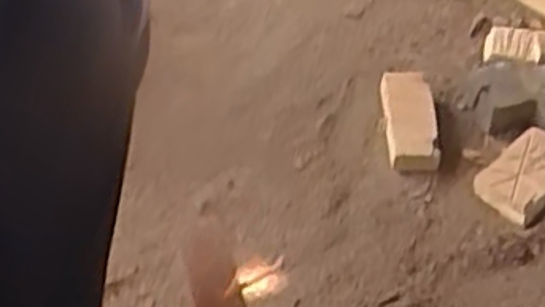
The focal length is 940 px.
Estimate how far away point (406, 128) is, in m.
0.851
